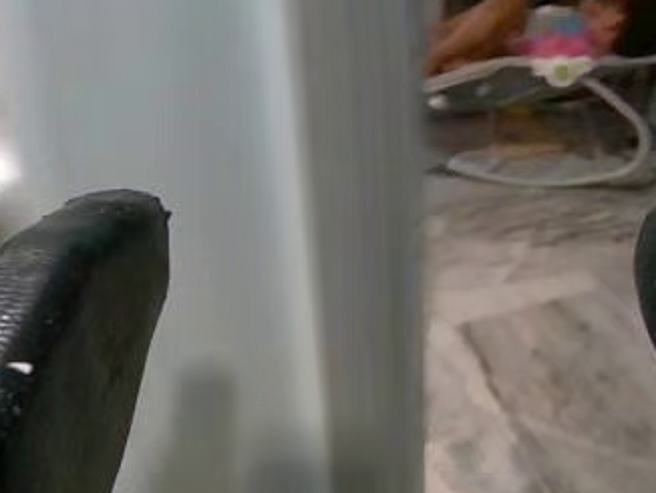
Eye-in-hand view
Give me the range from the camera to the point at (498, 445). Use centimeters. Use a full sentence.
In camera coordinates, the point at (498, 445) has a depth of 119.1 centimeters.

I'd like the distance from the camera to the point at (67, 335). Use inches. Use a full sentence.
The z-distance from the camera to the point at (67, 335) is 2.8 inches.

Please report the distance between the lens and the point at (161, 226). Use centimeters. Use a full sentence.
Along the camera's viewing axis, the point at (161, 226) is 9.8 centimeters out.

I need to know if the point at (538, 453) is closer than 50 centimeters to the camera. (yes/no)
No.

